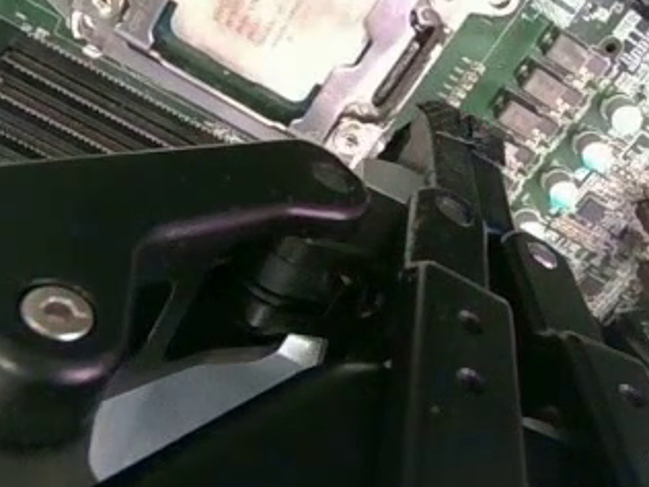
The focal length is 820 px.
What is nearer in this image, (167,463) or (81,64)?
(167,463)

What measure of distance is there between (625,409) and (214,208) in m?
0.051

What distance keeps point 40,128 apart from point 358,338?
146 millimetres

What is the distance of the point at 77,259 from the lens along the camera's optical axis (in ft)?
0.257

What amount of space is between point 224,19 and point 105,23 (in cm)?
3.0

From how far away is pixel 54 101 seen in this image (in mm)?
217

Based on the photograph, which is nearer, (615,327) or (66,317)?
(66,317)

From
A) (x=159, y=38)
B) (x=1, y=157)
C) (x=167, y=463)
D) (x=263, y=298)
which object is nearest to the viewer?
(x=167, y=463)

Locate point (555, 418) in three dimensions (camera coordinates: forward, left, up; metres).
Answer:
(0.095, -0.027, -0.020)

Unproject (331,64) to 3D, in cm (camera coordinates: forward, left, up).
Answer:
(20.2, -0.2, 4.5)

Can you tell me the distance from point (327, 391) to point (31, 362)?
29mm

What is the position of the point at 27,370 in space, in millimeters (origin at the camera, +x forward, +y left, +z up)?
(67, 23, -10)

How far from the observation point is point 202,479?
6.8 centimetres

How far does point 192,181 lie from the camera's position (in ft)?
0.318

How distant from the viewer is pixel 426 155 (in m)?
0.139

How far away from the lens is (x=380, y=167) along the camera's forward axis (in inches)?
5.22

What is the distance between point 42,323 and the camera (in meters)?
0.070

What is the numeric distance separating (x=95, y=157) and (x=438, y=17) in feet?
0.408

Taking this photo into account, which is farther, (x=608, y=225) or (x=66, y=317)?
(x=608, y=225)

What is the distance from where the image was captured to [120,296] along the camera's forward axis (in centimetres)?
7.7

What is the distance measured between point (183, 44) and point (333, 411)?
0.467 feet

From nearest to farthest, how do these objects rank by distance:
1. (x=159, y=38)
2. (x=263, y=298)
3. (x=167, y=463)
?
(x=167, y=463), (x=263, y=298), (x=159, y=38)

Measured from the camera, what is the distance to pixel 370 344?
0.101m
